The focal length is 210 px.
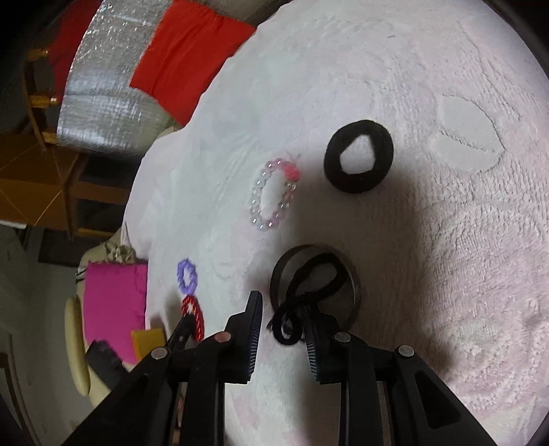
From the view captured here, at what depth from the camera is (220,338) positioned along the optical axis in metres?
0.077

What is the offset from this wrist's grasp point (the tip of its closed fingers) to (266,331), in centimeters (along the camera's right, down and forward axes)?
(-1.0, 3.1, 1.9)

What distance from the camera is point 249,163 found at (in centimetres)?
18.1

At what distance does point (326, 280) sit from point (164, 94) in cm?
76.9

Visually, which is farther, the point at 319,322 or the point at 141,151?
the point at 141,151

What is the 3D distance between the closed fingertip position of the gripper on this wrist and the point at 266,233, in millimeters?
52

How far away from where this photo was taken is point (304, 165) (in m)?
0.136

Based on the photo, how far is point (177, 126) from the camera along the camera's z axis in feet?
1.861

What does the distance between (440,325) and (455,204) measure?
0.056 meters

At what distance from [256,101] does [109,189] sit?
938mm

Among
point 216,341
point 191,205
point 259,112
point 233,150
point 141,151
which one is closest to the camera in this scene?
point 216,341

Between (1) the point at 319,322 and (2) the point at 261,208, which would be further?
(2) the point at 261,208

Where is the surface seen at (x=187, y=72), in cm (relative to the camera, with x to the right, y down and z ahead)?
(-27.2, -51.4, 44.2)

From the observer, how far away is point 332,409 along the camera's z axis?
3.88 inches

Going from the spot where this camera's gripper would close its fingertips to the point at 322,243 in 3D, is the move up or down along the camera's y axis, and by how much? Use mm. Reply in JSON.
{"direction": "up", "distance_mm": 36}

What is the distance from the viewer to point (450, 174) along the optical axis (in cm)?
7.3

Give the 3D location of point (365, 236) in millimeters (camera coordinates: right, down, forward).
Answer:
(47, -3, 105)

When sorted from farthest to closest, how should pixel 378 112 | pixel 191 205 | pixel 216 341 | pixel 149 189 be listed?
pixel 149 189 → pixel 191 205 → pixel 378 112 → pixel 216 341

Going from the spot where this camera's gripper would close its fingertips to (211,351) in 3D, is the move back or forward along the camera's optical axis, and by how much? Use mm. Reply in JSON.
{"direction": "back", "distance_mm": 60}

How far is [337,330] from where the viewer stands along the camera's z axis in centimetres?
8.3

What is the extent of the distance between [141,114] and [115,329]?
877 mm

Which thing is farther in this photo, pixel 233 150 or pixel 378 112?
pixel 233 150

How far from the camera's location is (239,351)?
0.241 feet

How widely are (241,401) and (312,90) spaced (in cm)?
29.3

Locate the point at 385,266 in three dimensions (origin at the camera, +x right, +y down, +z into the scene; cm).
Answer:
(5.4, 1.2, 9.5)

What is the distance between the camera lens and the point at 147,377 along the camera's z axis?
5.1 centimetres

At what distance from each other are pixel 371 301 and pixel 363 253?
0.025 m
